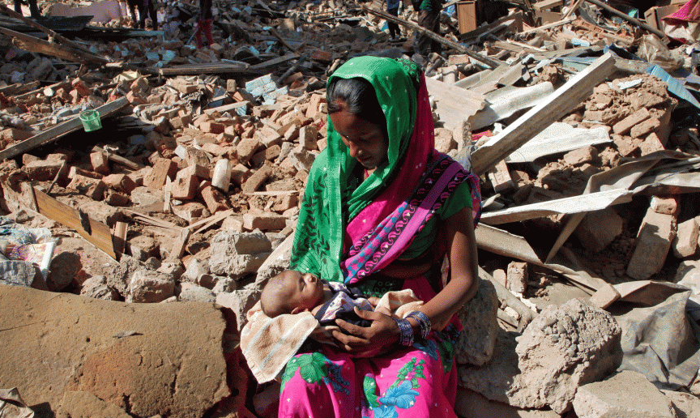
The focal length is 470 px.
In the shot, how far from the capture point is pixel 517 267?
342 centimetres

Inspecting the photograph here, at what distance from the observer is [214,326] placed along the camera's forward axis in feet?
7.14

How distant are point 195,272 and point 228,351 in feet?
3.70

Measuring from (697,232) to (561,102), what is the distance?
1.68 meters

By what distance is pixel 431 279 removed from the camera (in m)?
2.29

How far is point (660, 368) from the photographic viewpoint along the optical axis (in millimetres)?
2499

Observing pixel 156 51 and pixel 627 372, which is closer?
pixel 627 372

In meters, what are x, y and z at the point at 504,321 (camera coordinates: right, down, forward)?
(1.00, 0.73, 3.03)

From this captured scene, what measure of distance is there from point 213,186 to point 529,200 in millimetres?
3110

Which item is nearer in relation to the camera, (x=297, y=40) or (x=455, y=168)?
(x=455, y=168)

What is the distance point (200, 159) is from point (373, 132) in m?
3.76

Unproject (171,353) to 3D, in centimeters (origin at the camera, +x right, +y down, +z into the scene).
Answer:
(-78, 63, 204)

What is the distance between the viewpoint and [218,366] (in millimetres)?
2063

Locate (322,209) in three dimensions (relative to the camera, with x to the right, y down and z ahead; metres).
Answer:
(-0.13, 0.00, 2.29)

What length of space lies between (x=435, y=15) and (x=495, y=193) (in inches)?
338

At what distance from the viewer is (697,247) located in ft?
12.0

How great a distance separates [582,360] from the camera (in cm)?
209

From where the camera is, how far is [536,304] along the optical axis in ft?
11.1

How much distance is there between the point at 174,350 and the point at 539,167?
4054 millimetres

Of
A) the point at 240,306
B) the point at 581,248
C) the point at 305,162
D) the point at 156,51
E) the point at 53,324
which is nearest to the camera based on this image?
the point at 53,324

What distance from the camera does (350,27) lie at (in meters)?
15.5

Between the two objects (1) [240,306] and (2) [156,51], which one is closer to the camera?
(1) [240,306]

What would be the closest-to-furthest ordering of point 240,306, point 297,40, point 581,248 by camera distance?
point 240,306 → point 581,248 → point 297,40
